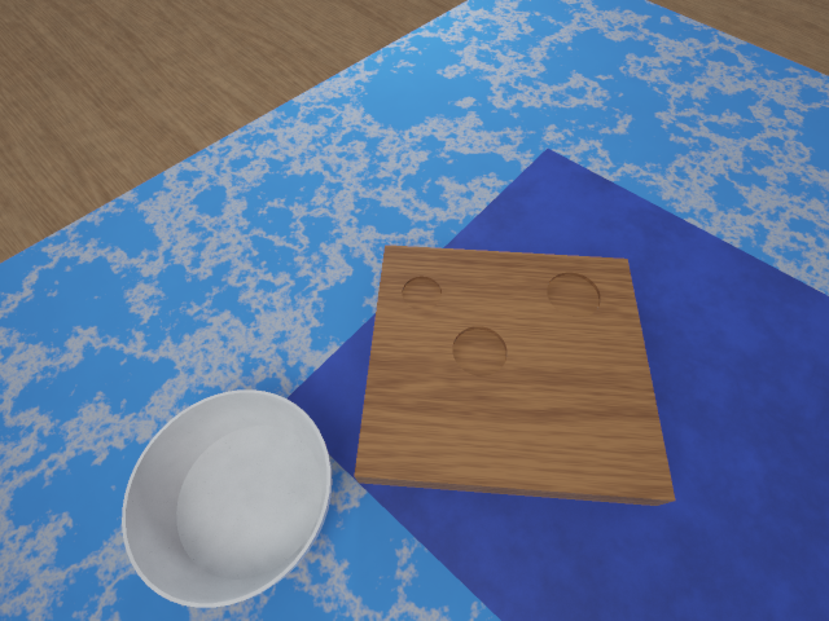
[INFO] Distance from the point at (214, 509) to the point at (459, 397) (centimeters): 18.8
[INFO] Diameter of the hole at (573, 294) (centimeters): 4.3
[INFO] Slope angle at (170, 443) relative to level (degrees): 80
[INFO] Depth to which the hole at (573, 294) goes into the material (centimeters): 0.4
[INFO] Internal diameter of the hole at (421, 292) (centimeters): 3.3
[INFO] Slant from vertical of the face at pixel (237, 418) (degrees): 20
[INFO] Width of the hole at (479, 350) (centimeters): 4.2
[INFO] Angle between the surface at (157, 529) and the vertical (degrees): 18
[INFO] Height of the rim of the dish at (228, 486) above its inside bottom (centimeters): 4.3
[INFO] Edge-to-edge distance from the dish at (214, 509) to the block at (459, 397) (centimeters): 1.5
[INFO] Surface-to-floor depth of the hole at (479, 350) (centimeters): 0.5
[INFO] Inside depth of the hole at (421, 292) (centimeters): 0.3
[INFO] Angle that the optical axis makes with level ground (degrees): 60
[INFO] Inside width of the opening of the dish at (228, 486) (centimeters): 12.3
